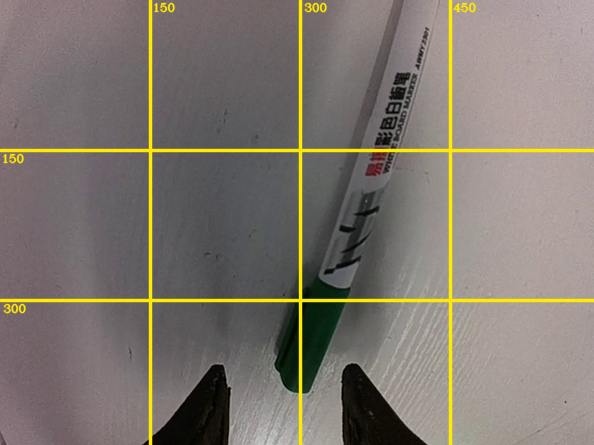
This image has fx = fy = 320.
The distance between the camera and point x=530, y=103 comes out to 87 mm.
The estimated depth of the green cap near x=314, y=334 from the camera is 96 mm.
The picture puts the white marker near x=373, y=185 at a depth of 89 mm.
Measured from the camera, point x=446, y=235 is 96 mm away.
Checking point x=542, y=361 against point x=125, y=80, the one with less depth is point x=125, y=80.
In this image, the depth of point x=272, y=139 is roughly 89 mm.
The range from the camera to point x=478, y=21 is 81 mm.
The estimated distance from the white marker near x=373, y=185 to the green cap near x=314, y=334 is 50 mm.
